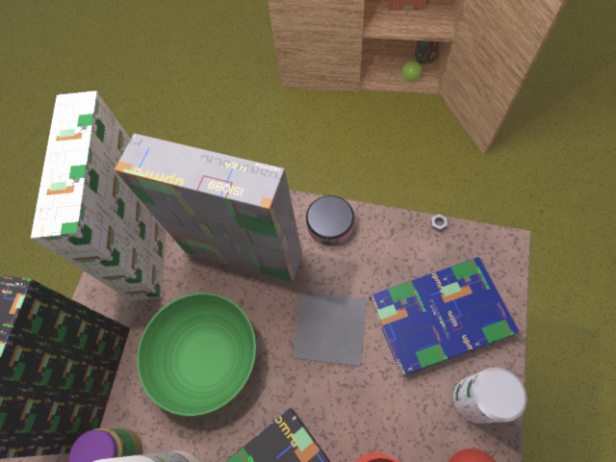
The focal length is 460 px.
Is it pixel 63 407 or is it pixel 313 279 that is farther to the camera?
pixel 313 279

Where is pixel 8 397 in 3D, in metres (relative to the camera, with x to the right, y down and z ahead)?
(-0.334, 0.186, 0.509)

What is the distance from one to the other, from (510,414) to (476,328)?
0.525 feet

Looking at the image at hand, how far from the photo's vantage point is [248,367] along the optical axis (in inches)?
27.35

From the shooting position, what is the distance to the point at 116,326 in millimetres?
727

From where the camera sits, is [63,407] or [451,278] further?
[451,278]

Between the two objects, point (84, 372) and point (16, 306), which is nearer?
point (16, 306)

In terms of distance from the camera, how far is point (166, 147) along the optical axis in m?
0.567

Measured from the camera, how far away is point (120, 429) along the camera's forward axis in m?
0.668

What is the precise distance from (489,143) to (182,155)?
1454 mm

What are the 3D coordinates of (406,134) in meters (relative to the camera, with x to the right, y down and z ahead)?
(0.401, -0.393, 1.855)

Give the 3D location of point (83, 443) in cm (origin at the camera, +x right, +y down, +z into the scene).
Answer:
(-30.2, 28.5, 61.3)

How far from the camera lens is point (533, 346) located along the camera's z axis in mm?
1492

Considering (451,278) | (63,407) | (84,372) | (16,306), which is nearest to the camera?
(16,306)

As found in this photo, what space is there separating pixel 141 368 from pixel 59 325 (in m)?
0.151

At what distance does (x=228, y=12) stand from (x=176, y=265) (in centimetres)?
178.1

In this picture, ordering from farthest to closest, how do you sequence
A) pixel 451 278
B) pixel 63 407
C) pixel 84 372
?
pixel 451 278
pixel 84 372
pixel 63 407

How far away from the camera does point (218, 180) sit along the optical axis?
54.3cm

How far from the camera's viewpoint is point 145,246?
739 mm

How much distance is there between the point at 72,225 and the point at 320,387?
16.82 inches

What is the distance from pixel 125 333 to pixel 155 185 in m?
0.319

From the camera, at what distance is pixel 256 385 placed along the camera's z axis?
0.722 meters

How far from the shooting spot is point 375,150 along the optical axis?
1833mm
